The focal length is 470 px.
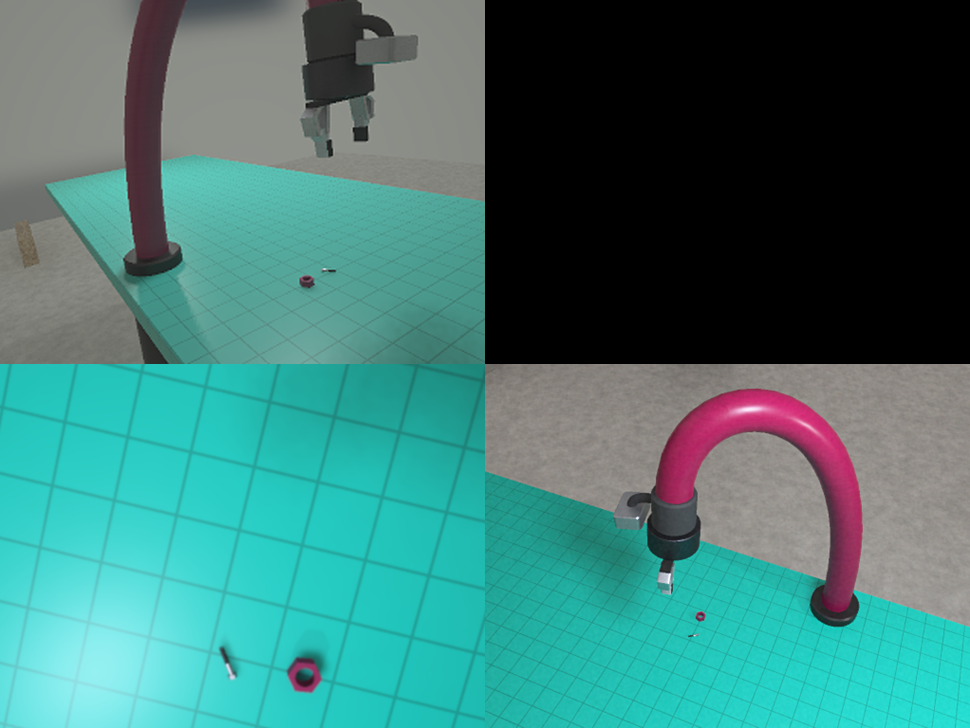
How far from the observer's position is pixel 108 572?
10.23 inches

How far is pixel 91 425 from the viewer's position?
0.823ft

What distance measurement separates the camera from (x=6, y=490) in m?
0.26

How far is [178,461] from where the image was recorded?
0.25m

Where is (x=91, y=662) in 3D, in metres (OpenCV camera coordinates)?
(-0.085, 0.065, 0.266)

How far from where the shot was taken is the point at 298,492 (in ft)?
0.83

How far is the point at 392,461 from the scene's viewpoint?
0.817ft

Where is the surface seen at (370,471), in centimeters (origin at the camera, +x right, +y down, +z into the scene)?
(6.8, -4.0, 25.0)

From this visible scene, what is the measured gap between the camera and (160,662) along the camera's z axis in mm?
265

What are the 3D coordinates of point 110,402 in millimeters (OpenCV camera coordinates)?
(-71, -77, 249)

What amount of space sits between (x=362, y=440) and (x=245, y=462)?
0.205 feet

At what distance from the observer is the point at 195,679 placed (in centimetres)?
26.5

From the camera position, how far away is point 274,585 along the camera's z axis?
0.847ft
